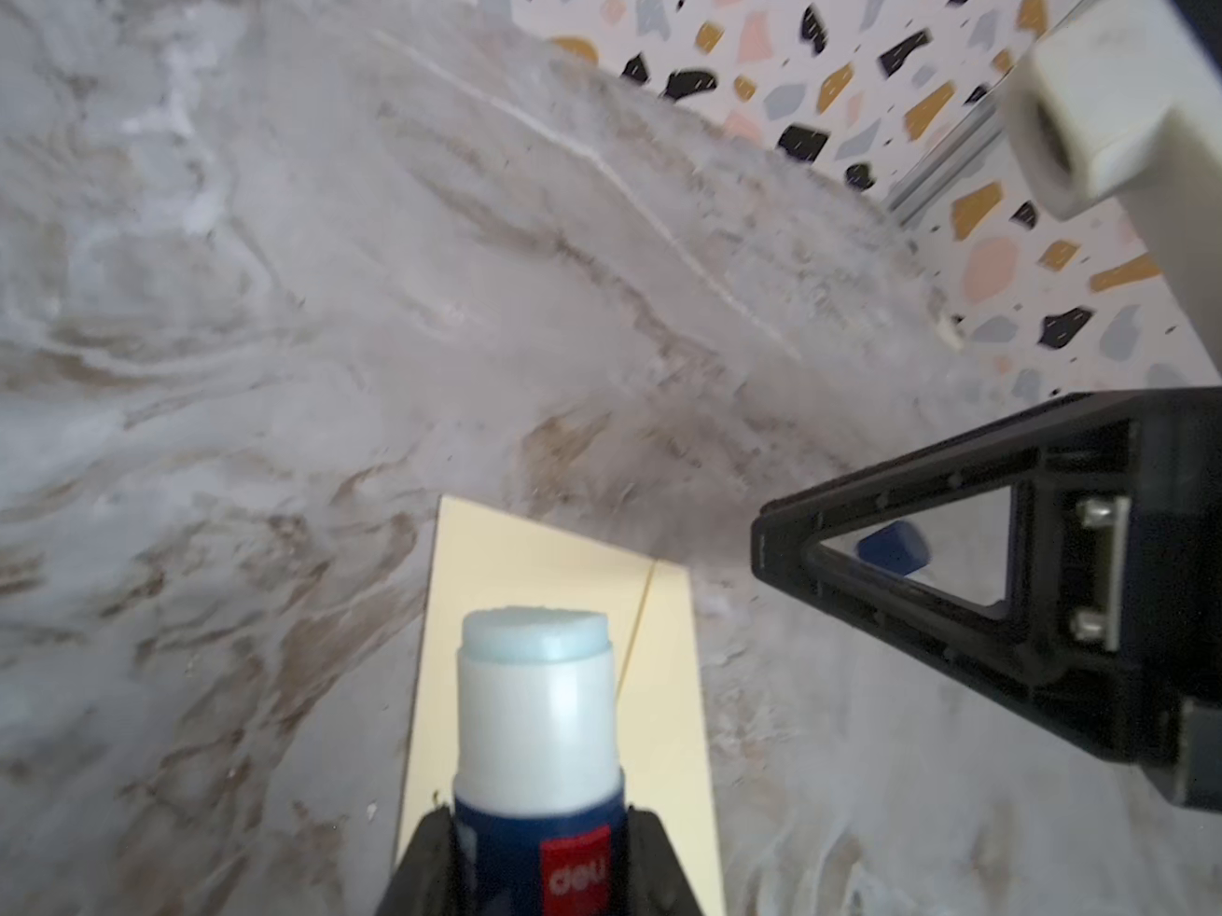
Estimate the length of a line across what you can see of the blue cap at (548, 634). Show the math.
Real size: about 2.0 cm
Opposite edges: (463, 634), (608, 634)
Apparent size = 608 - 463 = 145 px
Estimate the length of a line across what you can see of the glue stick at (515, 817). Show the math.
Real size: about 2.3 cm
Opposite edges: (454, 817), (625, 817)
Apparent size = 625 - 454 = 171 px
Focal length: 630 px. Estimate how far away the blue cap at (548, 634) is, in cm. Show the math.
Depth = focal length * real size / apparent size = 630 * 2.0 / 145 = 8.7 cm
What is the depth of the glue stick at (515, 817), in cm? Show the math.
Depth = focal length * real size / apparent size = 630 * 2.3 / 171 = 8.5 cm
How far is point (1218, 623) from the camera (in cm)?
11.0
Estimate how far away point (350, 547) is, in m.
0.20
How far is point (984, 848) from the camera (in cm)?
28.0
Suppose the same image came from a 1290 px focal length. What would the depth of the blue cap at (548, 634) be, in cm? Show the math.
Depth = focal length * real size / apparent size = 1290 * 2.0 / 145 = 17.8 cm
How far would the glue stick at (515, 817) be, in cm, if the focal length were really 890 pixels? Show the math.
Depth = focal length * real size / apparent size = 890 * 2.3 / 171 = 12.0 cm
